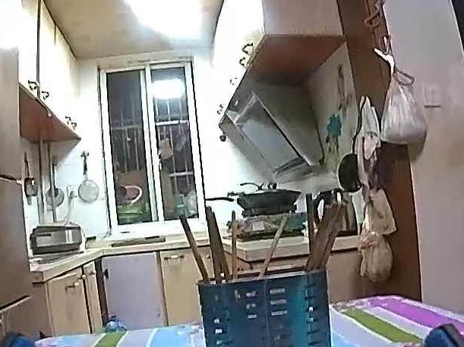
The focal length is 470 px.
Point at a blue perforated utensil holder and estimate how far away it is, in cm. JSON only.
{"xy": [264, 329], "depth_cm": 51.2}
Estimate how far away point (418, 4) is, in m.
1.65
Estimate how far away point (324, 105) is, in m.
2.37
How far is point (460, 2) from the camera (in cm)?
176.3
